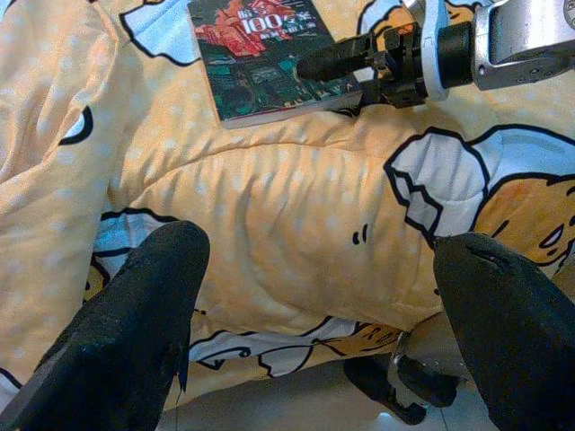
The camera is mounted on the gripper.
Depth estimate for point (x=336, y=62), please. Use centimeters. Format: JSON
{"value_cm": 32.6}

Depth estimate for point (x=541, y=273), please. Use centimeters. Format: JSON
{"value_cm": 7.5}

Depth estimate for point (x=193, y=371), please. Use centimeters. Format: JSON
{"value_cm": 54.8}

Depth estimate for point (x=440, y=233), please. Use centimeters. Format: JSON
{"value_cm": 37.1}

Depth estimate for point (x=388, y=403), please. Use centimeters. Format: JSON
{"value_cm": 76.6}

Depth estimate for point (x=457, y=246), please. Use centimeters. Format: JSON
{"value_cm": 9.2}

